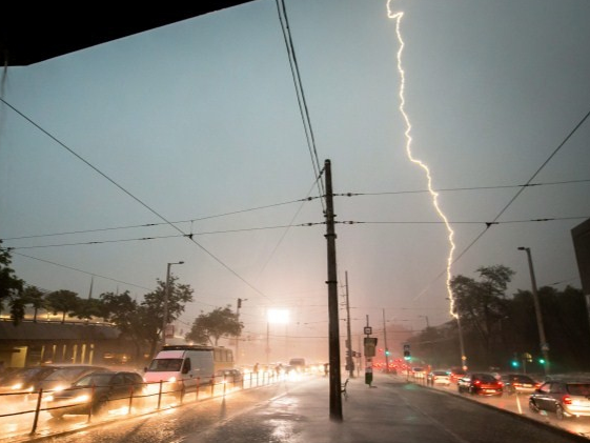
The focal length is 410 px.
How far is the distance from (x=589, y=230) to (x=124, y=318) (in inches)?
1984

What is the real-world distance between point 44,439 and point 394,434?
924cm

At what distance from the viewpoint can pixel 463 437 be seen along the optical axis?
39.3ft

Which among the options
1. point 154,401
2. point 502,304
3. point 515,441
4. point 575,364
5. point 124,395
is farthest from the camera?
point 502,304

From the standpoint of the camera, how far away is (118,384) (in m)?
15.2

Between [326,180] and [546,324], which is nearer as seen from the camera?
[326,180]

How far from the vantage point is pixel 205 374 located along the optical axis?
24.1m

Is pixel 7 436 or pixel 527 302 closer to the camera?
pixel 7 436

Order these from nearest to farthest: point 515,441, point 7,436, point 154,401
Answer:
point 7,436, point 515,441, point 154,401

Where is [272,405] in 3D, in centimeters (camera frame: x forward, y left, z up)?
(1817, 104, -822)

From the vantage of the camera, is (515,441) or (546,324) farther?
(546,324)

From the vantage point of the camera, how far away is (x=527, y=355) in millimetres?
34645

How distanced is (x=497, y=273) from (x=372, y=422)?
5908 centimetres

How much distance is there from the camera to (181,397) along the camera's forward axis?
62.7 ft

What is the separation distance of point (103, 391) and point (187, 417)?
3225mm

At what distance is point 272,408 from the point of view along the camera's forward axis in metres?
17.0

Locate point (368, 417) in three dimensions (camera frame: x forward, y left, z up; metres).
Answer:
(15.30, -2.65, -7.20)

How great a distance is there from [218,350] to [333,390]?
52.8 feet

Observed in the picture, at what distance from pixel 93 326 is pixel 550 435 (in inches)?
1699

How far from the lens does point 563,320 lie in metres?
57.3

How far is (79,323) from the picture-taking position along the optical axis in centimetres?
4323

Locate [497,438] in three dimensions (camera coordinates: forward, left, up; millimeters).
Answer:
(12089, -5677, -6121)

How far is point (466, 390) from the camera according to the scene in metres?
29.3
